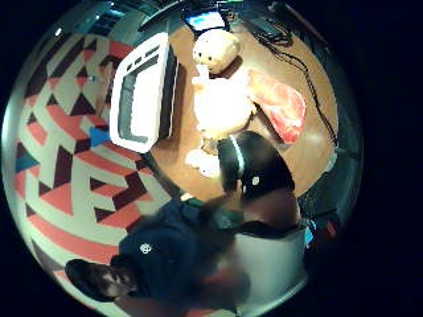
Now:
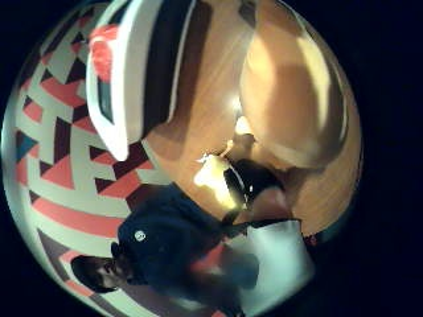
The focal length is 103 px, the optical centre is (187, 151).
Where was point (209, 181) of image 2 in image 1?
[192, 161]
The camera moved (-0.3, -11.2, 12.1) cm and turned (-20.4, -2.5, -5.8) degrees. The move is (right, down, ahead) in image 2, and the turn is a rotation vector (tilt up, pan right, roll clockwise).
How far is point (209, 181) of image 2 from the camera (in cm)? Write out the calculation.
Same point in image 1: (192, 161)
Lens distortion: small
Without the rotation = (192, 161) rotated by (20.4, 2.5, 5.8) degrees = (198, 124)
Disparity in y = 124 - 181 = -57 px
Pixels from centre = 124 - 151 = -27 px
Depth = (focal length * move down - pixels from centre * move ahead) / disparity = (103 * (-11.2) - (-27) * 12.1) / (-57) = (-1153.6 - (-326.7)) / (-57) = -826.9 / (-57) = 14.5 cm
